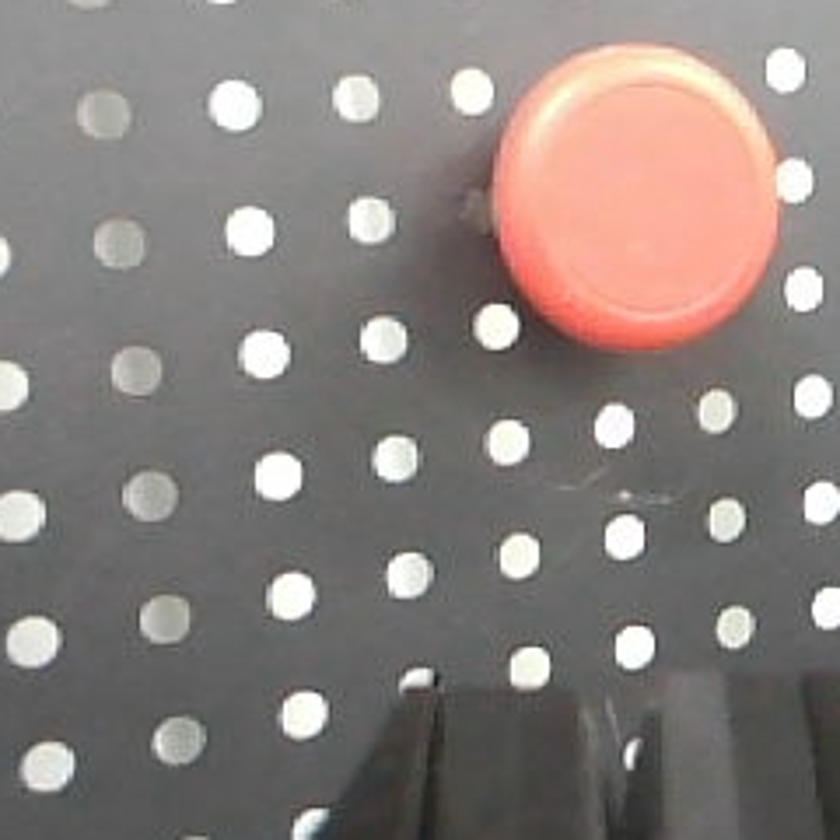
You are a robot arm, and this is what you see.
Set the gripper width for the red button: how wide is it?
=> 3.8 cm
Give me the depth of the red button.
=> 22.5 cm
